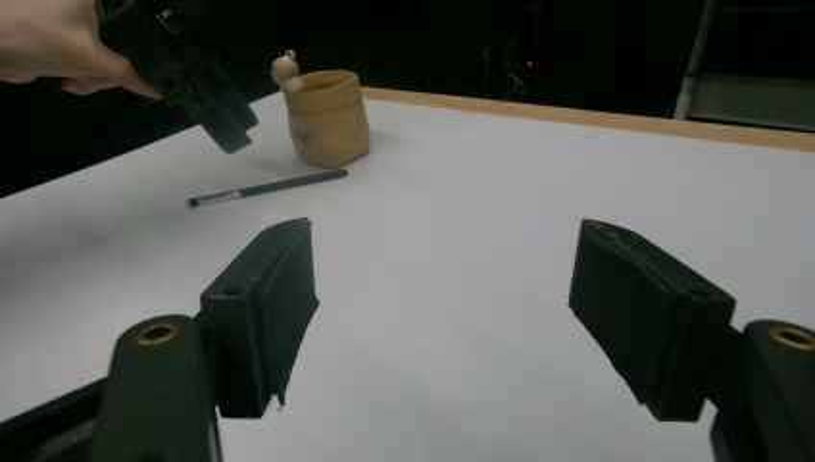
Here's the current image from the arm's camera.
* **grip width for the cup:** 0.08 m
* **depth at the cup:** 0.39 m
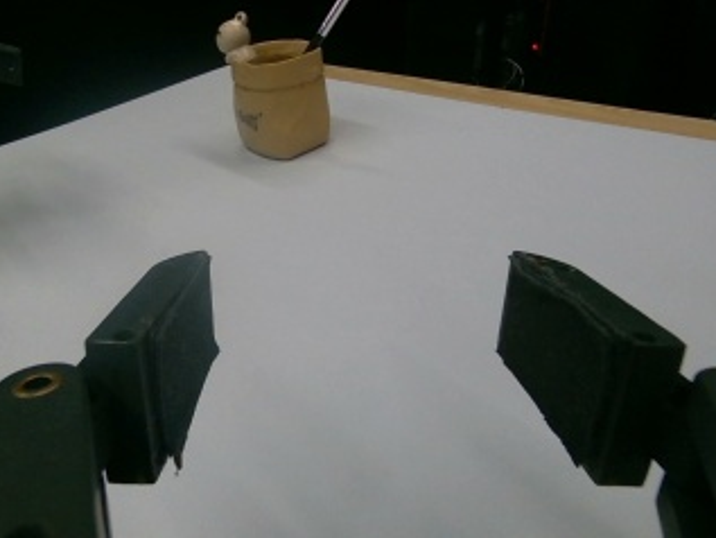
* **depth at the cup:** 0.37 m
